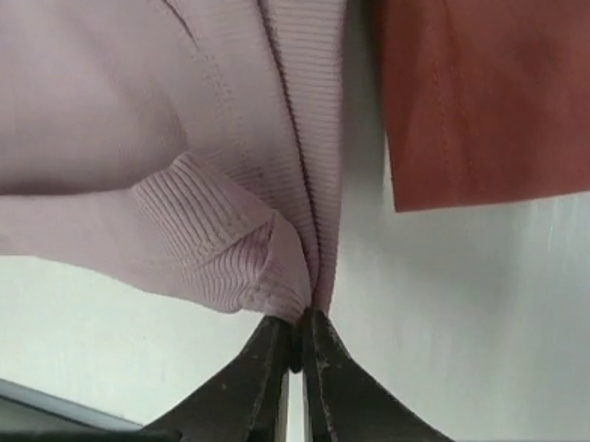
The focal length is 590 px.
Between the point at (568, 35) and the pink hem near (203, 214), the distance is 9.7 cm.
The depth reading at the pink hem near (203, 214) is 15.8 cm.
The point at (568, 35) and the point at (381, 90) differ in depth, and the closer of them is the point at (568, 35).
